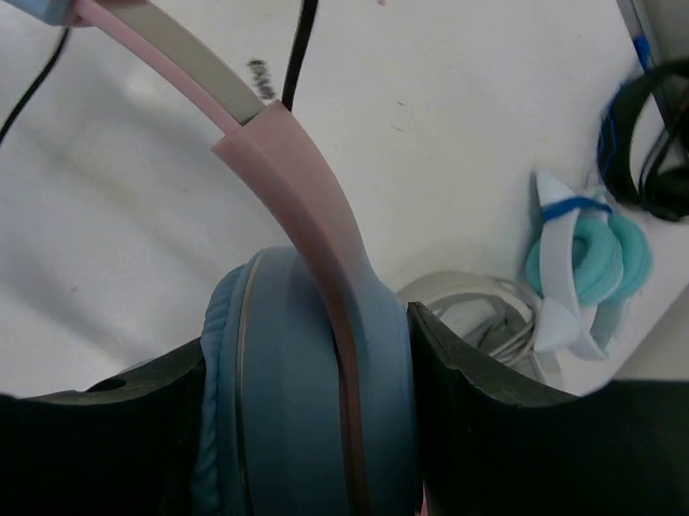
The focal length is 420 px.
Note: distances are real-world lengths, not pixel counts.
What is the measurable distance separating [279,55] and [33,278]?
0.739ft

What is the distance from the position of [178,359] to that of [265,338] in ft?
0.064

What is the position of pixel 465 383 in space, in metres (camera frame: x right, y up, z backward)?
(0.020, -0.023, -0.076)

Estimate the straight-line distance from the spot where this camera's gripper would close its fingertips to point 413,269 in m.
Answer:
0.248

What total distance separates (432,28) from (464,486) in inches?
13.84

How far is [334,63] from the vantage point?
1.036 ft

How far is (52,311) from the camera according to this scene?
285 millimetres

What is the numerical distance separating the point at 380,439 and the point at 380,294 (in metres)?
0.033

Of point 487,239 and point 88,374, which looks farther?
point 487,239

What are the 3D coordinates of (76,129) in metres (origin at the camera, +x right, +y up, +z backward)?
(-0.175, 0.079, -0.264)

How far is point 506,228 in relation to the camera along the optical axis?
419mm

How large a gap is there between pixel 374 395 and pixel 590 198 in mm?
393

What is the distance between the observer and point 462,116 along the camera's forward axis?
0.369 metres

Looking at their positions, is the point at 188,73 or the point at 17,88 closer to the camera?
the point at 188,73

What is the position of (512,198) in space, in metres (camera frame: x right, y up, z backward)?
(0.156, 0.055, -0.413)

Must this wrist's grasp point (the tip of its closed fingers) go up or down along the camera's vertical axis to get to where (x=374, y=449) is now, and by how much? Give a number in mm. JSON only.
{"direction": "down", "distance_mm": 22}

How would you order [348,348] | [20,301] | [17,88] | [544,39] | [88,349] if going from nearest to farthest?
[348,348], [17,88], [20,301], [88,349], [544,39]

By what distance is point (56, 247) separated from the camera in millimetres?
276

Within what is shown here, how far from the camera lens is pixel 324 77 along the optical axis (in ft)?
1.035

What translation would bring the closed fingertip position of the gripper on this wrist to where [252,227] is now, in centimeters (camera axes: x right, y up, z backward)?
(-7.2, 4.0, -17.4)

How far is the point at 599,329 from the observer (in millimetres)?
416

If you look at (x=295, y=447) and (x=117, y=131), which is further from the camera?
(x=117, y=131)

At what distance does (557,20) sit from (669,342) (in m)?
0.438

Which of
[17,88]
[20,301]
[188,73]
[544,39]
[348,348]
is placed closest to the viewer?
[188,73]

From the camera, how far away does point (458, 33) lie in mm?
348

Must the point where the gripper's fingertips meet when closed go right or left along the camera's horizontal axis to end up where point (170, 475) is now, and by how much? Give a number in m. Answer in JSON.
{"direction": "left", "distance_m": 0.025}

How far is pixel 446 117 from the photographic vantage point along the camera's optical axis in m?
0.363
